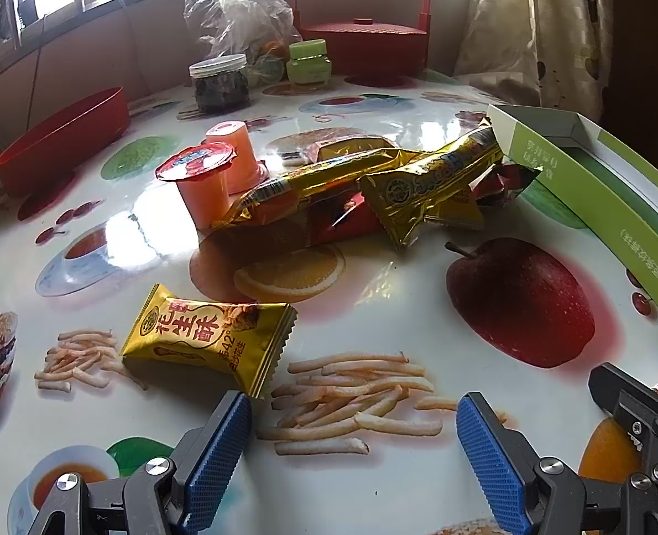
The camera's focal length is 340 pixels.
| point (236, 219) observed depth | 17.1 centimeters |
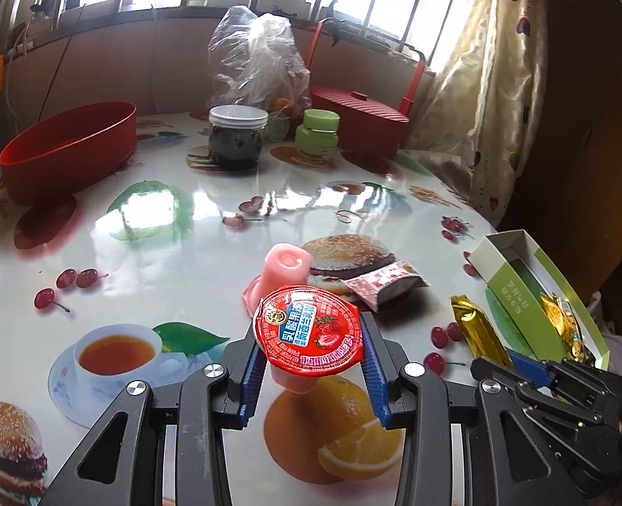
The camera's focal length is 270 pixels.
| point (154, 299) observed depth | 14.9 centimeters |
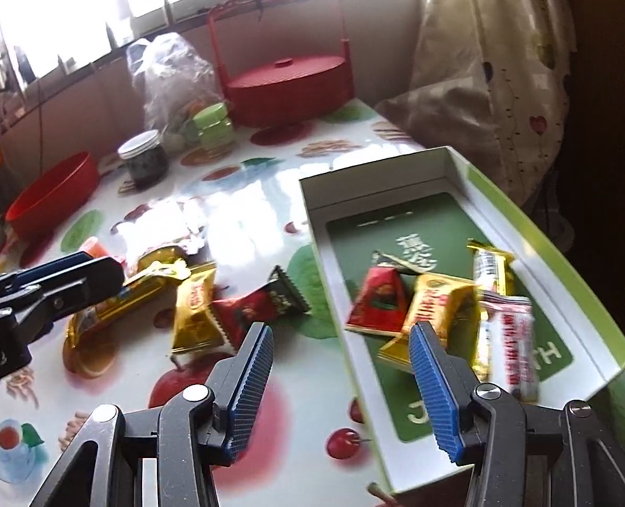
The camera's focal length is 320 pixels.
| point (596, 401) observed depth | 12.1 centimeters |
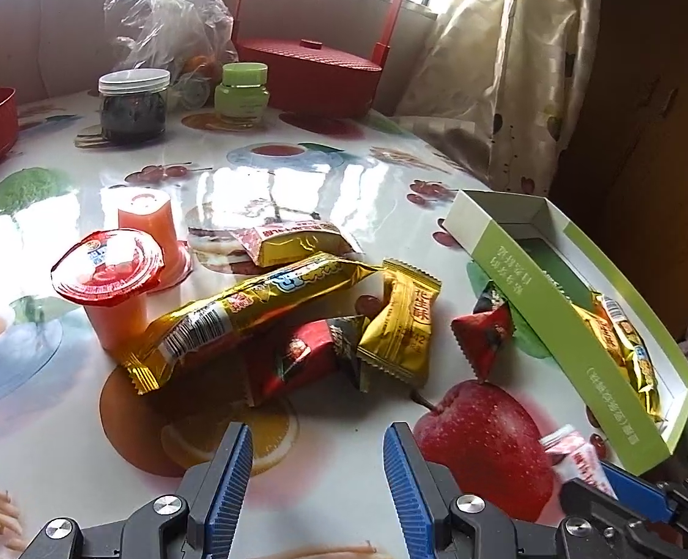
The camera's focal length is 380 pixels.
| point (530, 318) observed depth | 24.0 centimeters |
